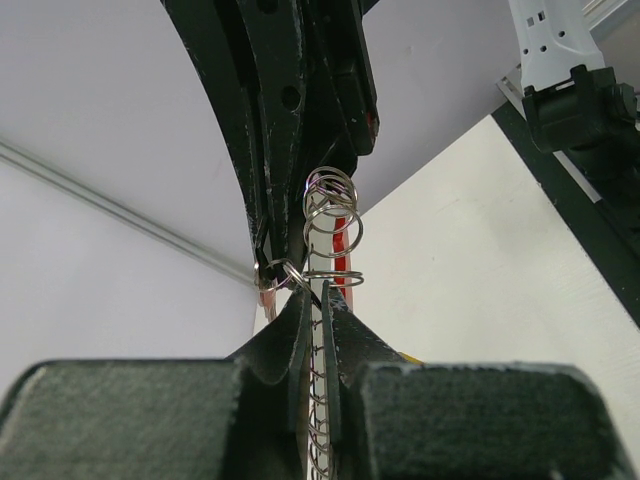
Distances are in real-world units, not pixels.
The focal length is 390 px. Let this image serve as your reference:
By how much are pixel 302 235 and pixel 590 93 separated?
1.147 feet

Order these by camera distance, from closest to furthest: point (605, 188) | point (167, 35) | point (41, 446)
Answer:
point (41, 446), point (605, 188), point (167, 35)

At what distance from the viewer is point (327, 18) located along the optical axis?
0.507 ft

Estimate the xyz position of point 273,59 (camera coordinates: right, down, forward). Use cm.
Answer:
(-1.8, -7.0, 14.6)

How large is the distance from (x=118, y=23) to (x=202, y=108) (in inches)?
7.18

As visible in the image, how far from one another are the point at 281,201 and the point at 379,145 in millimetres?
661

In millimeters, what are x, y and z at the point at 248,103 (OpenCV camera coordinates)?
(-30, -57, 157)

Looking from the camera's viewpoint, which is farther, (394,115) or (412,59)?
(394,115)

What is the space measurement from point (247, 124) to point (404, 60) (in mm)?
602

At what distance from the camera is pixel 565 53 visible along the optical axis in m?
0.369

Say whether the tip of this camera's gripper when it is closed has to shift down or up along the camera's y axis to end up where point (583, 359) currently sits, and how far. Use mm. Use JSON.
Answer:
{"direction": "down", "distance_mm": 96}

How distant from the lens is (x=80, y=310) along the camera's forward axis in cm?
73.2

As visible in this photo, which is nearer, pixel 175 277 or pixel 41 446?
pixel 41 446

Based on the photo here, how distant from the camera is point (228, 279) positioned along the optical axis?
1.021 meters

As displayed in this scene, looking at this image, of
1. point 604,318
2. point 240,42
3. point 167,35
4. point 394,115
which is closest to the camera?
point 240,42

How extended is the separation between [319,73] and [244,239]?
2.732 feet

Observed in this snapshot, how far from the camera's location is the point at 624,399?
0.347 m

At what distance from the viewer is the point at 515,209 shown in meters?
0.539

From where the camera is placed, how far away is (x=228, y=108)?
0.159 metres

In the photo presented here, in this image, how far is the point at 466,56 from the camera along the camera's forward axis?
667mm

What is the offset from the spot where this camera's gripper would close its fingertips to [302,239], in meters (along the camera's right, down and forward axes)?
(-0.007, -0.020, 0.028)

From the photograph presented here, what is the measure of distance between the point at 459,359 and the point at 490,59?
0.512 meters

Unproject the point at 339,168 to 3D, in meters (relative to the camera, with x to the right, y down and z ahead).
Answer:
(0.008, -0.038, 0.195)

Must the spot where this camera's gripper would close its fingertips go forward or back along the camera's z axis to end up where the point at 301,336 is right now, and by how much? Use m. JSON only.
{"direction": "back", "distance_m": 0.057}

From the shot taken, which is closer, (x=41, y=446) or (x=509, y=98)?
(x=41, y=446)

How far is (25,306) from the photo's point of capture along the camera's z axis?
0.674m

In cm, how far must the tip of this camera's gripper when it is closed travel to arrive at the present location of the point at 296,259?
3.0
